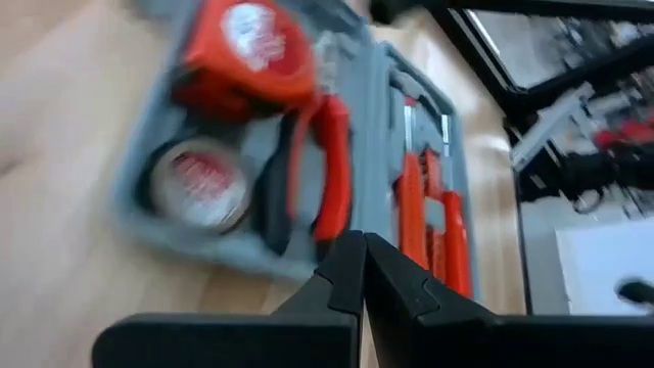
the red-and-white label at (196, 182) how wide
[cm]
About 3.3 cm.
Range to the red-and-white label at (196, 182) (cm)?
It's about 13.9 cm away.
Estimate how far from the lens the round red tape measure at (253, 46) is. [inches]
5.9 in or so.
